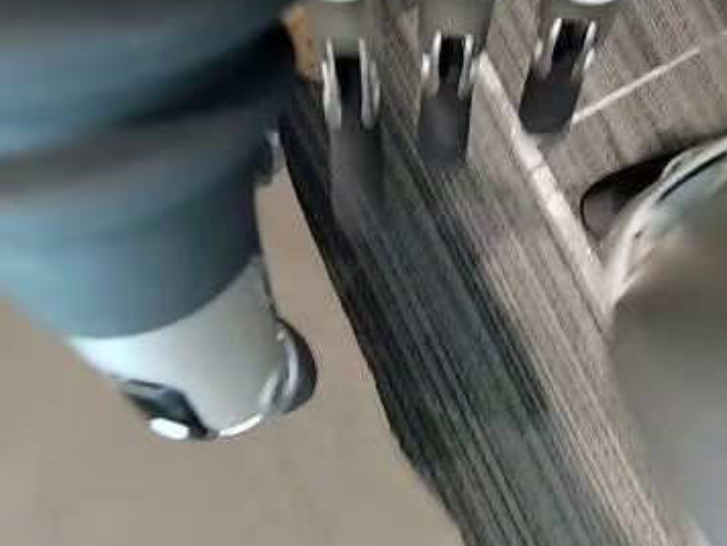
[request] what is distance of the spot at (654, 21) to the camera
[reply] Around 54.7 centimeters.
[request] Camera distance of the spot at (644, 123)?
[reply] Around 55.2 centimeters.
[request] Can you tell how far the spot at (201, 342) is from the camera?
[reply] Around 10.1 centimeters.
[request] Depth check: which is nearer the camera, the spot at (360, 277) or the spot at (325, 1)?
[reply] The spot at (325, 1).
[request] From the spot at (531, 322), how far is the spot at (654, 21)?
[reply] Around 29.9 centimeters.
